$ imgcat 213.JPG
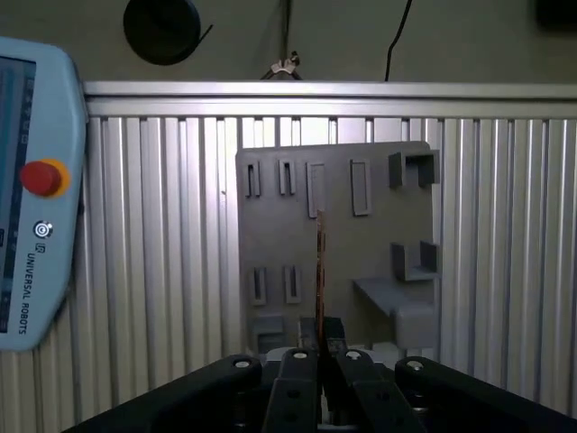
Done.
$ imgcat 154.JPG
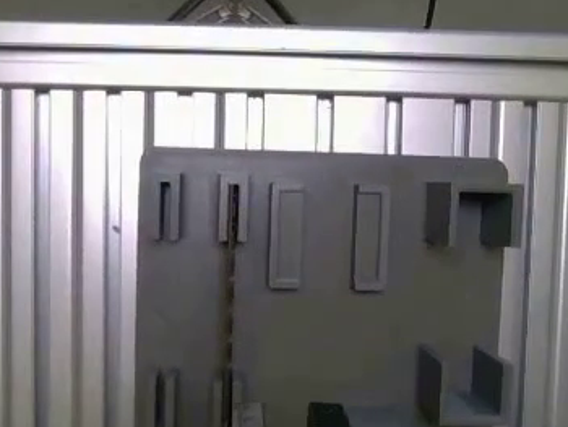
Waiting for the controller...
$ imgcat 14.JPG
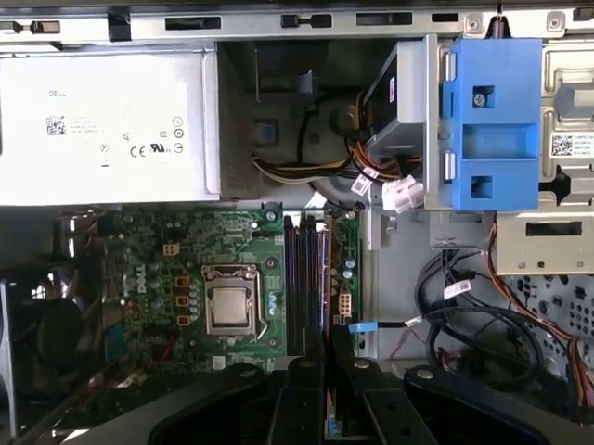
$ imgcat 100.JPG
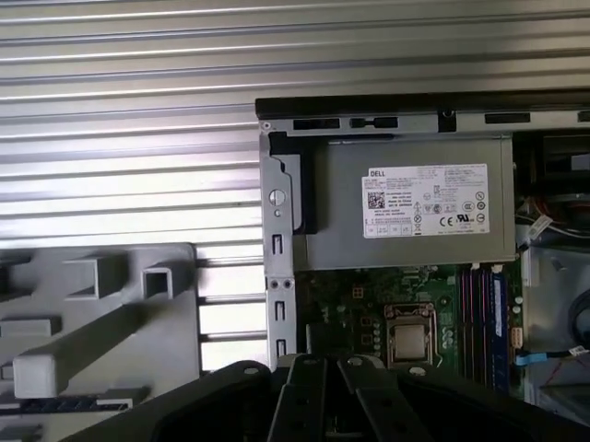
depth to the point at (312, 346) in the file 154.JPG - 14 inches
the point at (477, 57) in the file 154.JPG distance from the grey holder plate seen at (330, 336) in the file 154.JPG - 7 inches
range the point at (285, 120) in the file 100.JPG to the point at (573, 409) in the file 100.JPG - 16 inches
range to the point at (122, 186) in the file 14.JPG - 8 inches
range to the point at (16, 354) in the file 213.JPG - 15 inches
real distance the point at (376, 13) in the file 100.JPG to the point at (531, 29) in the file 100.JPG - 6 inches
